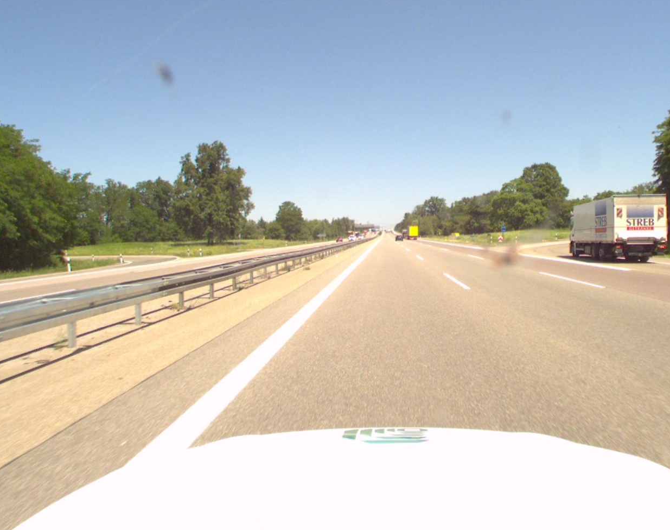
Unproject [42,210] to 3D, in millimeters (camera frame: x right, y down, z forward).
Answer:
(-24851, -4734, 47248)

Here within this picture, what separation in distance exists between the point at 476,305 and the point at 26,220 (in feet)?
150

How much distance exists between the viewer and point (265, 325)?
9378 millimetres

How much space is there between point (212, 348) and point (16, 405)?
8.58 ft

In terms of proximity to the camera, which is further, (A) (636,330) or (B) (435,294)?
(B) (435,294)

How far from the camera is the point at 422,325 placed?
8.95 m

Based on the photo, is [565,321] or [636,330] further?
[565,321]

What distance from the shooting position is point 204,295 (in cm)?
1489

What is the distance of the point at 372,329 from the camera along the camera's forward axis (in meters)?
8.75

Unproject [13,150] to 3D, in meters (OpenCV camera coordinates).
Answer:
(-27.58, -9.89, 47.59)

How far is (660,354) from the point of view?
632cm

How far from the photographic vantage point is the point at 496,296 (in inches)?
499

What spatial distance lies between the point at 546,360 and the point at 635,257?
24.5 metres

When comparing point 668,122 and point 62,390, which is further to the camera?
point 668,122

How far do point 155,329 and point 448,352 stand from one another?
5116 mm

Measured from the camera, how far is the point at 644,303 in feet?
36.7

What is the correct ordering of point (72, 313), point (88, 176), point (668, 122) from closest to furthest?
point (72, 313) → point (668, 122) → point (88, 176)

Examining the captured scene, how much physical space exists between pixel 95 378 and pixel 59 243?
5566 centimetres

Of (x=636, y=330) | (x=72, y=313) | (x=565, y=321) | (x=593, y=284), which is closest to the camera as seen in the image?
(x=72, y=313)

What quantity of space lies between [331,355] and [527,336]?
300 centimetres

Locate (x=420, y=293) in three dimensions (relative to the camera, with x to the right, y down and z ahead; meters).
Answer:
(2.30, 0.71, 13.75)

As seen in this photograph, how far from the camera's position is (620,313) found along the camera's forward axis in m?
9.71

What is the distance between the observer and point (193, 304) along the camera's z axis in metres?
12.7
